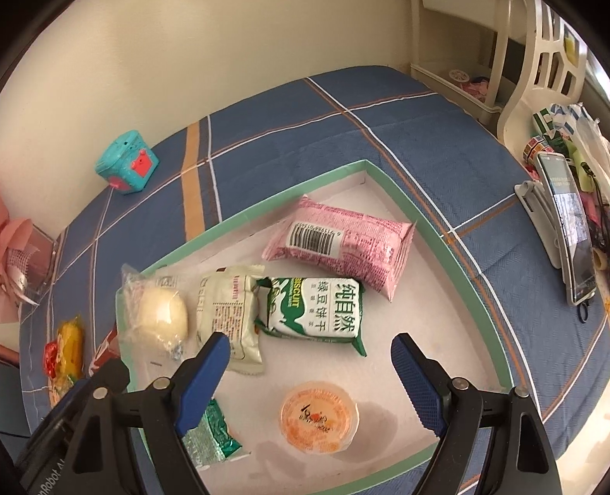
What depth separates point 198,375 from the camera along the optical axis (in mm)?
71

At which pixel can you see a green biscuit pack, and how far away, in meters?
[316, 310], 0.152 meters

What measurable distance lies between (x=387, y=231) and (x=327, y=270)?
0.186 feet

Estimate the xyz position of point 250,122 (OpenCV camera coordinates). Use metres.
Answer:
(-0.083, -0.196, 0.326)

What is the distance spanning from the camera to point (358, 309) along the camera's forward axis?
0.152 meters

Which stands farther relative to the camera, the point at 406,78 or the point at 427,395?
the point at 406,78

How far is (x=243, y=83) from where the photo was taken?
357mm

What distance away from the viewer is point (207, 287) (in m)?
0.185

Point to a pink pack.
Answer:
(343, 244)

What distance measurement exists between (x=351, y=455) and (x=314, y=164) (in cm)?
27.8

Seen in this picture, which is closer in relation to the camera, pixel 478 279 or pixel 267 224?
pixel 478 279

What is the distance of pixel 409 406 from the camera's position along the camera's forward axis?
0.431 feet

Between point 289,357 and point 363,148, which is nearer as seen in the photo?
point 289,357

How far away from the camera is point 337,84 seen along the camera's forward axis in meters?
0.350

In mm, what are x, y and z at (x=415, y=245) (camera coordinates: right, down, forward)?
(94, -3, 188)

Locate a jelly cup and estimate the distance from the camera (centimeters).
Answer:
[320,416], 11.1 centimeters

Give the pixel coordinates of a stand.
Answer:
[540, 219]

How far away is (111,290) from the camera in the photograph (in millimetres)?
235

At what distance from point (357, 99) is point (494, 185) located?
9.21 inches

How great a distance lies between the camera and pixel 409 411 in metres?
0.129

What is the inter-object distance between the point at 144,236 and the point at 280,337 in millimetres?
227
